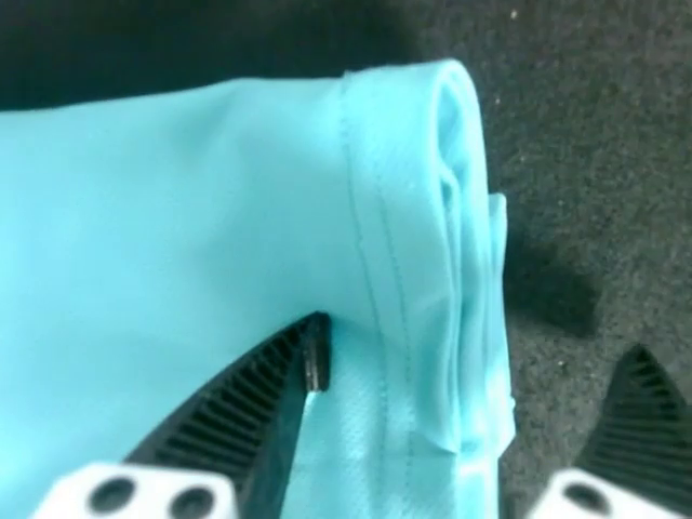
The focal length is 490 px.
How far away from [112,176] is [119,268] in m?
0.03

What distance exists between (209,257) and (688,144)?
0.12 metres

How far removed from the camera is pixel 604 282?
12.3cm

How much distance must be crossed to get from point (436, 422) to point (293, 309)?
0.144 ft

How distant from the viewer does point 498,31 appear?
0.12 meters

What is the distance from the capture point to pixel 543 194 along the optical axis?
0.12 m

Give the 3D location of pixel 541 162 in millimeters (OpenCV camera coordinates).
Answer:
(49, -22, 120)

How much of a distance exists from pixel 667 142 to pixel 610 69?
0.02 metres

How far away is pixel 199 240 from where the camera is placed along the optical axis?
128 millimetres

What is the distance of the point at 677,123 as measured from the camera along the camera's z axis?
0.379 ft

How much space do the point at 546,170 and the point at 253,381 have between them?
85mm

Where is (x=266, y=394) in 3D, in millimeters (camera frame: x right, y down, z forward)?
(-15, 29, 99)

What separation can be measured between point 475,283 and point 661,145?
55 mm

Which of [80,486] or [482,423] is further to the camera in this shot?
[482,423]

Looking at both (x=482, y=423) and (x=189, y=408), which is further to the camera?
(x=482, y=423)

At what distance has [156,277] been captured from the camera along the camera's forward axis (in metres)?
0.13

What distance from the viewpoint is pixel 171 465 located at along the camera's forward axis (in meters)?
0.08

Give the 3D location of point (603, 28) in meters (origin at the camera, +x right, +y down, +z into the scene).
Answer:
(0.061, -0.052, 0.114)

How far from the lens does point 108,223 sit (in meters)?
0.13

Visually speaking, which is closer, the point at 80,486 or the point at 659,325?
the point at 80,486

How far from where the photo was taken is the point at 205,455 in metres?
0.09
